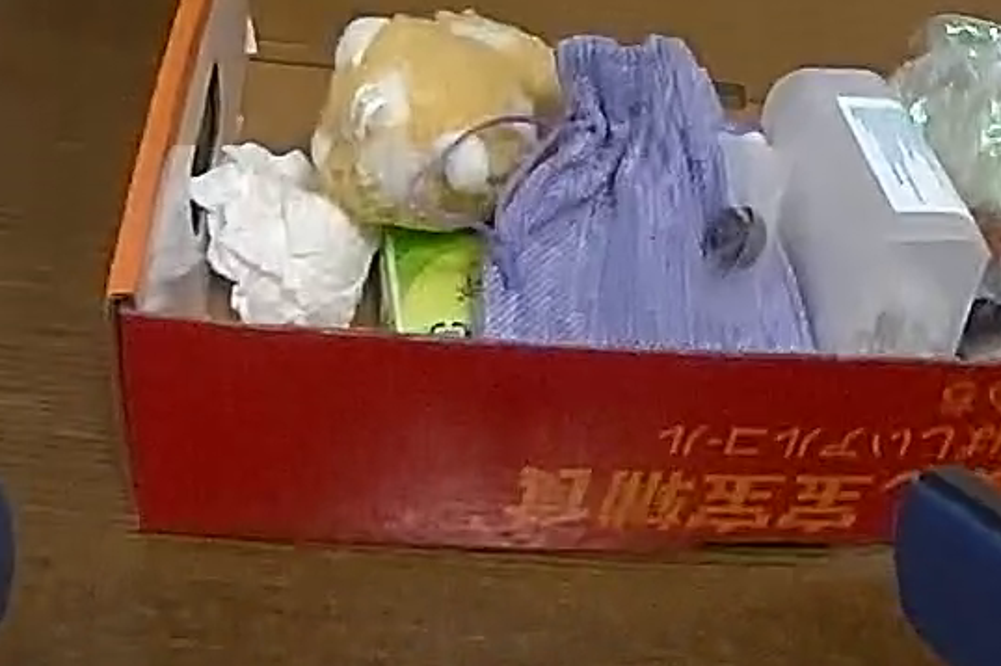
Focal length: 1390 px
Along a one-metre shelf, which could you line up fewer of, end to end: the cardboard box at pixel (257, 436) or the fuzzy yellow plush?
the cardboard box
If a list named the cardboard box at pixel (257, 436) as the compact one and the fuzzy yellow plush as the bulky one, would the list contain an error?
yes
